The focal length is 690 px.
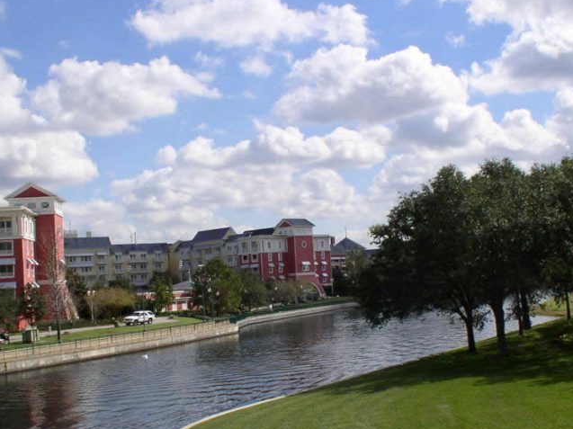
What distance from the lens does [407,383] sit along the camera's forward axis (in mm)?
23497

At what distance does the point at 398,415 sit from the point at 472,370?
8041mm

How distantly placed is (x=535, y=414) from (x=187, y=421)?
49.5ft

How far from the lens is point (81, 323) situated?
259ft

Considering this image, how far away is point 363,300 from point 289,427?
55.4 feet

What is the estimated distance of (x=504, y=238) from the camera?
87.9 ft

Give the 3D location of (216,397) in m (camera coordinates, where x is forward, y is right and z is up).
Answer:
(32.03, -3.29, -8.63)

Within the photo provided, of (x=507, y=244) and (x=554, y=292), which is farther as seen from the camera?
(x=554, y=292)

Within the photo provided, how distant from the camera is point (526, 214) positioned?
88.1ft

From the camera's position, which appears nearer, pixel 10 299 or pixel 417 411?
pixel 417 411

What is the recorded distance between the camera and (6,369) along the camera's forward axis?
158 ft

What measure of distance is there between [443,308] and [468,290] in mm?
2952

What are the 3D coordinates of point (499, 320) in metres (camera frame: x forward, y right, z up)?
(29.63, 9.23, -4.61)

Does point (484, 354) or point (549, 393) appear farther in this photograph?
point (484, 354)

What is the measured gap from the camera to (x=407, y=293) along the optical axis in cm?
3200

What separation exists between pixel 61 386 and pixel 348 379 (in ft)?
64.7

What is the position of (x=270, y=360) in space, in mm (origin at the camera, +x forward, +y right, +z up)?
(47662, -1124, -10185)

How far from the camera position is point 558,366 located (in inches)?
879

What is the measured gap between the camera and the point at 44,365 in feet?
168

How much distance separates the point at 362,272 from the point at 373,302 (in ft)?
5.19

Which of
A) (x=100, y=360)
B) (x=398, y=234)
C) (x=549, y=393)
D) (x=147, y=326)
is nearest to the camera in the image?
(x=549, y=393)

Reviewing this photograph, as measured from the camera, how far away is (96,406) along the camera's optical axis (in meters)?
31.7

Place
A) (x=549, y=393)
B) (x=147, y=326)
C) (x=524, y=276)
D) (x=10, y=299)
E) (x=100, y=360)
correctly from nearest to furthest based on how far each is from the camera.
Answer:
(x=549, y=393)
(x=524, y=276)
(x=100, y=360)
(x=10, y=299)
(x=147, y=326)
